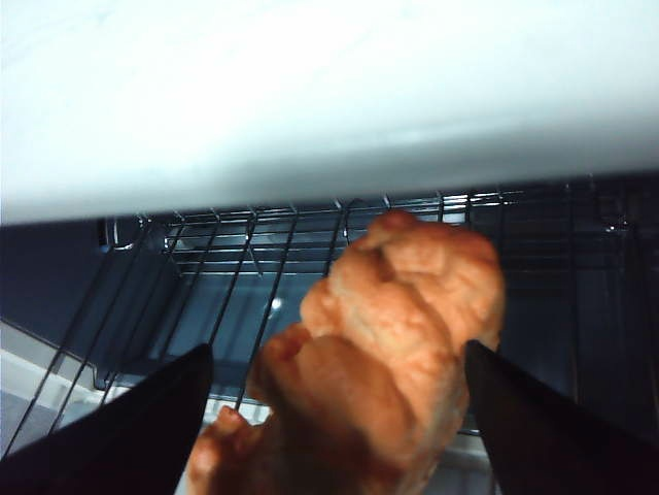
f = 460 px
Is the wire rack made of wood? No, it looks like metal.
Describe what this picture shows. A lumpy golden-orange item that looks like bread or fried food sits between two dark gripper fingers above a dark metal wire rack, with a large white surface across the top.
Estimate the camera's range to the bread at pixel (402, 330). 0.110 meters.
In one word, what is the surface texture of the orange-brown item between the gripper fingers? Lumpy
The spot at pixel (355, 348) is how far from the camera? 0.114 meters.
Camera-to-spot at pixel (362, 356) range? 0.113 meters.
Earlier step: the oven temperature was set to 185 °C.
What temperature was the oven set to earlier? 185 °C
